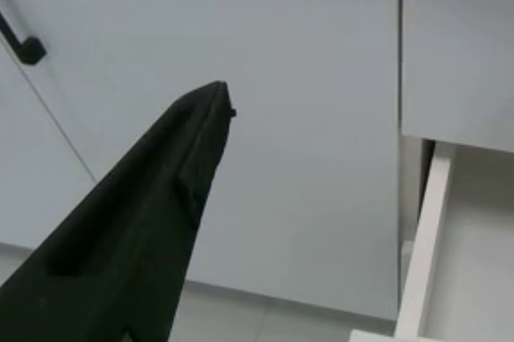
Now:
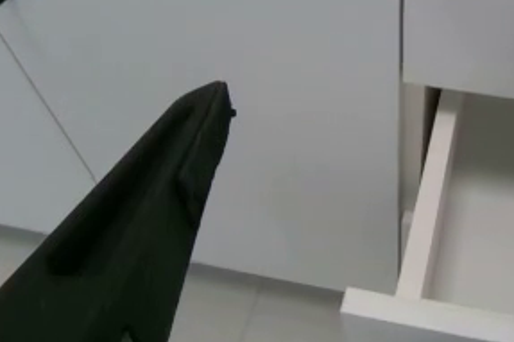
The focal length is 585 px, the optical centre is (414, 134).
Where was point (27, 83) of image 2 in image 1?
[55, 128]
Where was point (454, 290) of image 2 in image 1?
[448, 325]
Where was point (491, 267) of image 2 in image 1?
[483, 298]
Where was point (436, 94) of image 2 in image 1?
[431, 144]
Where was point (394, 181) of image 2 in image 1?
[394, 219]
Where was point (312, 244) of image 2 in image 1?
[317, 271]
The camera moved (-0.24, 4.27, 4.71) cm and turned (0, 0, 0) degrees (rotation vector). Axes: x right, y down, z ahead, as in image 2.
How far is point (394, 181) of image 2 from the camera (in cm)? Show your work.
Match in image 1: (394, 219)
Lens distortion: small
With the camera's turn undone = (394, 219) rotated by (0, 0, 0) degrees = (394, 219)
Disparity in y = 219 - 181 = 38 px
Pixels from centre = 219 - 134 = 85 px
Depth = (focal length * move down - pixels from centre * move ahead) / disparity = (585 * 4.27 - 85 * 4.71) / 38 = (2497.95 - 400.35) / 38 = 2097.6 / 38 = 55.2 cm
